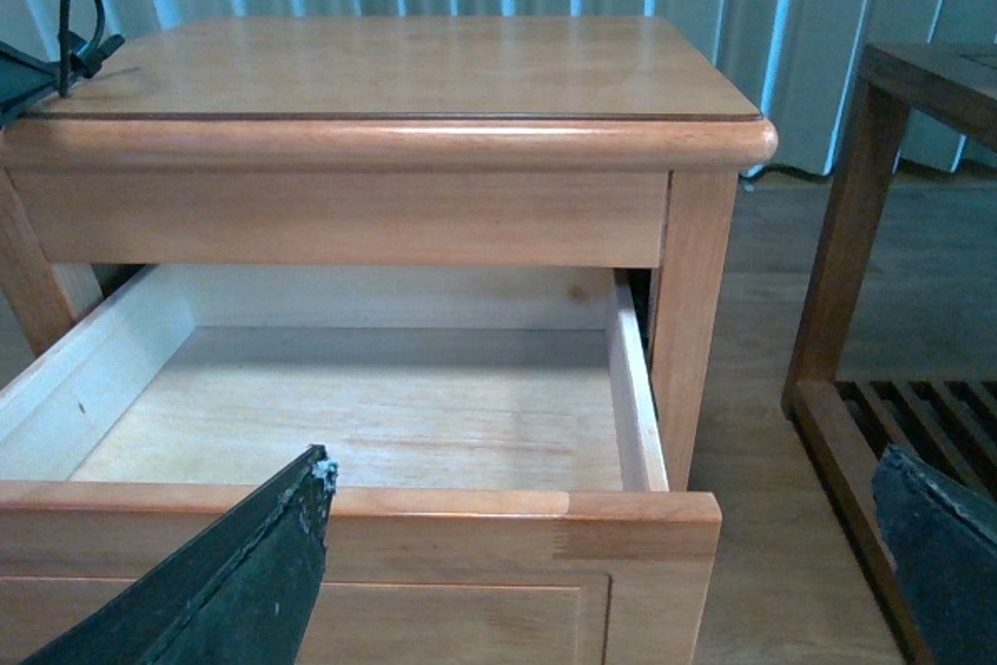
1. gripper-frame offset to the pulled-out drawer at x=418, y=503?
0.052m to the left; 0.115m down; 0.102m forward
